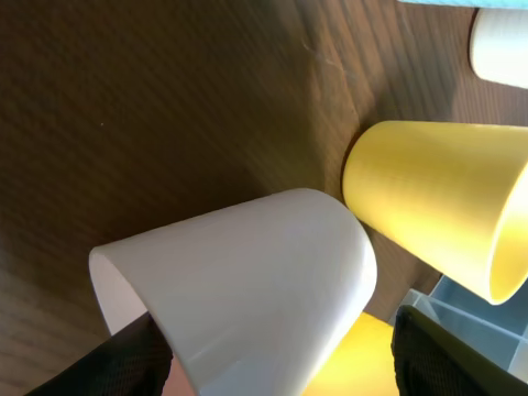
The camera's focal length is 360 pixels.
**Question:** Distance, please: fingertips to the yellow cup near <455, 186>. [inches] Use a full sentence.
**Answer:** The yellow cup near <455, 186> lies roughly 4 in from the fingertips.

